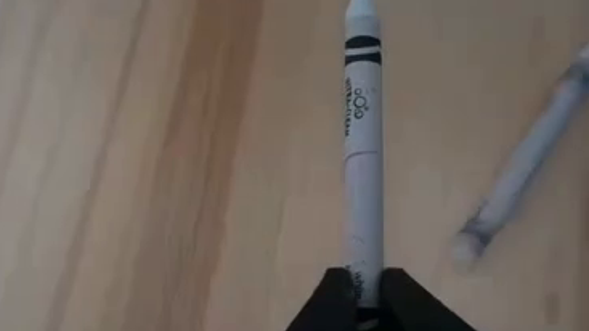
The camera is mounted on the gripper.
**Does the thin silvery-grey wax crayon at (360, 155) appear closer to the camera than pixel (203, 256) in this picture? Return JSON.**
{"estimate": true}

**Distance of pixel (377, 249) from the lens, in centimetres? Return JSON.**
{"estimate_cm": 10.7}

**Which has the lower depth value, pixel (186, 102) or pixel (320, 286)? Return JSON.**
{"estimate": "pixel (320, 286)"}

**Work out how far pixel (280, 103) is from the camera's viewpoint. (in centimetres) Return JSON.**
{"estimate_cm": 17.9}

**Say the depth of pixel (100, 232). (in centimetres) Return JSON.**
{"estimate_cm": 17.4}

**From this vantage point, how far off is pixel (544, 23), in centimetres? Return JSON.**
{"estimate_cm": 17.1}

